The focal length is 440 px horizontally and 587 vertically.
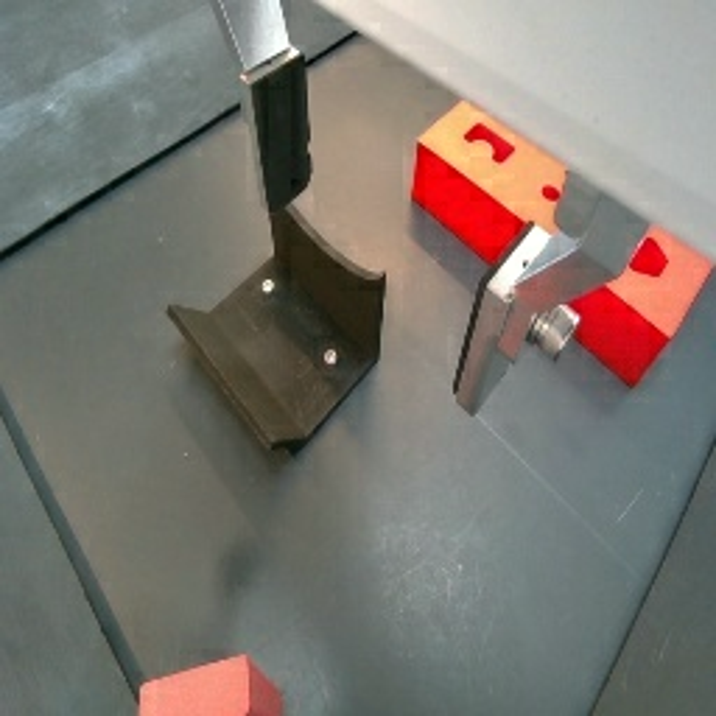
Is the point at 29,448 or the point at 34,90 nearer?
the point at 29,448

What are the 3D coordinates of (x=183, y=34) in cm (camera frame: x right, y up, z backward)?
(-17.5, 25.5, -45.5)

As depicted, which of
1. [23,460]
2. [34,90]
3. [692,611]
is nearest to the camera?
[692,611]

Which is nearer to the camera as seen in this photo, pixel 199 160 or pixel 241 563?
pixel 241 563

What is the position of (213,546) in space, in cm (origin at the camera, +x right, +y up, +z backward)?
(-8.8, -9.2, -28.1)

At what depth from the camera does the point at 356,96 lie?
0.50 meters

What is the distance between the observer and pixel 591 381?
33.8cm

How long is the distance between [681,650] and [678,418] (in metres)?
0.14

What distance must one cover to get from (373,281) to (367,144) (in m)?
0.22

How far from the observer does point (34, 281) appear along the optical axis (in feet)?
1.24

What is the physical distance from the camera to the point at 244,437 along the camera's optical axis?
12.41 inches

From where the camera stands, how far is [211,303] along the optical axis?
0.37 metres

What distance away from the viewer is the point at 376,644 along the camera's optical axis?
25.8 centimetres

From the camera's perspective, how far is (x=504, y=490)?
11.78 inches

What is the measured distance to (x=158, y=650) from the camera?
25.5 centimetres

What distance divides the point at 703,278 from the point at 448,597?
0.839 feet

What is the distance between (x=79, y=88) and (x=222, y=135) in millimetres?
133

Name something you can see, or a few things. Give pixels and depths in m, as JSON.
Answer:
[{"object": "dark U-shaped holder", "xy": [286, 342], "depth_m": 0.342}, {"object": "board", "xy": [474, 174], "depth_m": 0.365}]
